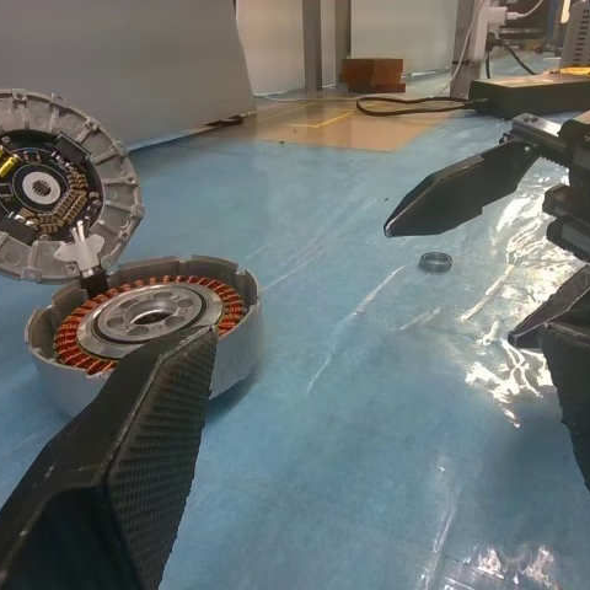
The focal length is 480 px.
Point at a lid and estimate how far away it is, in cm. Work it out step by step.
Location: (27, 166)
Edges: (38, 94), (38, 282)
Span in the image = 282 - 94 = 188 px
Actual span: about 8.5 cm
Depth = focal length * actual span / span in the image = 480 * 8.5 / 188 = 21.7 cm
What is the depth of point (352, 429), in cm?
18.3
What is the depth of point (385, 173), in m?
0.48
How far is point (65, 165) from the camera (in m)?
0.23
